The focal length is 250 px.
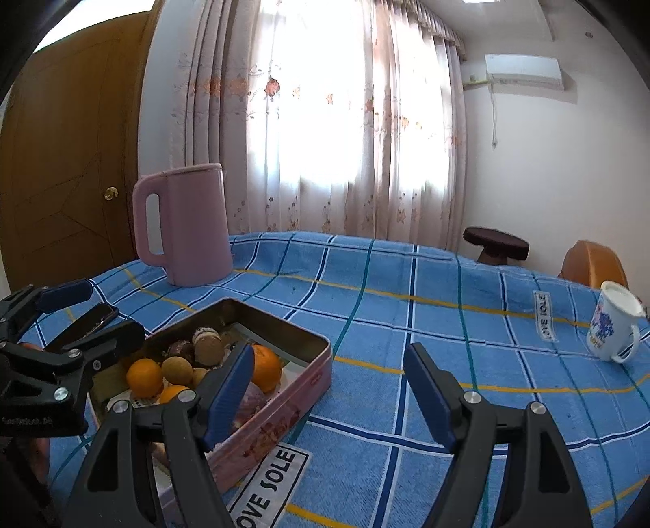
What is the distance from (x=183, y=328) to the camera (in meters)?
0.231

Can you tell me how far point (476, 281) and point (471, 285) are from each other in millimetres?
12

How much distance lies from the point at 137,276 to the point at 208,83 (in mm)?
855

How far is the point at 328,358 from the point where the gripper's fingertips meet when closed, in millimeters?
78

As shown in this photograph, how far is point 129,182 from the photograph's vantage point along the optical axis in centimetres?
75.0

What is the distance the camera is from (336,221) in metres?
1.360

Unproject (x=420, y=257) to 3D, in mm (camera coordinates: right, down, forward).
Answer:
(154, -37, 394)

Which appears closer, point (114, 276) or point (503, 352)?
point (503, 352)

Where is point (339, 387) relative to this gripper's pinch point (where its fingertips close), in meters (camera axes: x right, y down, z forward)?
(0.010, 0.064, 0.088)

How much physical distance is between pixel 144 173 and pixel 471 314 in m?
1.189

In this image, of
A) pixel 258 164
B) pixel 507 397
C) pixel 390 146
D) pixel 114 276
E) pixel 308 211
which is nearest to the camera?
pixel 507 397

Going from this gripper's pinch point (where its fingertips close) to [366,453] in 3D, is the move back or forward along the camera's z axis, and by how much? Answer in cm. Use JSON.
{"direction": "forward", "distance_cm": 2.2}

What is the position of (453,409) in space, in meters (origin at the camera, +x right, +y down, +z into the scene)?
(0.040, 0.042, 0.065)

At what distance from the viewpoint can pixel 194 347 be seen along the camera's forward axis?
0.218 meters

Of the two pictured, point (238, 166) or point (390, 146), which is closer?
point (238, 166)

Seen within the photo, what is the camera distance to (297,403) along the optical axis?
0.172 m

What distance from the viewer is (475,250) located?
209.5cm

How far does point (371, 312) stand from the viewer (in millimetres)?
339

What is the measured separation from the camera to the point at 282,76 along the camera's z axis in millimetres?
854

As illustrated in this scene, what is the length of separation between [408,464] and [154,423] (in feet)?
0.554

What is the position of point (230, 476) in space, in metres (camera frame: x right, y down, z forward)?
(-0.064, 0.129, 0.116)

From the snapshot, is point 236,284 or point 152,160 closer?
point 236,284

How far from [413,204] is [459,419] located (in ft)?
6.080

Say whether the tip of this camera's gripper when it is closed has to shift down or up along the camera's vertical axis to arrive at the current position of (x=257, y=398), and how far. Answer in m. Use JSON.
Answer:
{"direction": "down", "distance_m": 0.046}

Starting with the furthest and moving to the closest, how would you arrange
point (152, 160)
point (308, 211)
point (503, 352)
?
point (308, 211) → point (152, 160) → point (503, 352)

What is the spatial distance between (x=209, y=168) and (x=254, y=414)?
1.270 ft

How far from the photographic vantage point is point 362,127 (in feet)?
3.975
